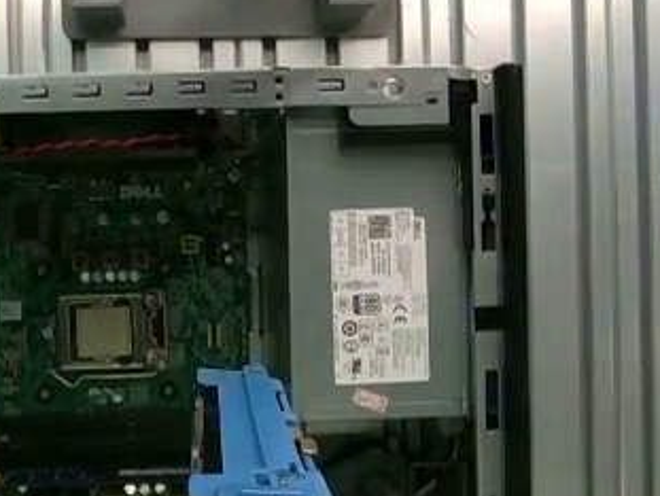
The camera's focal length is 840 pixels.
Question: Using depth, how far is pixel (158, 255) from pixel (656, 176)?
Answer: ~323 millimetres

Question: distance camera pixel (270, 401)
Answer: ~216 millimetres

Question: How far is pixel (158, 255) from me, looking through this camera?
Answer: ~499 millimetres

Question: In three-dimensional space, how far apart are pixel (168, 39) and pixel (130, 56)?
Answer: ~26 millimetres

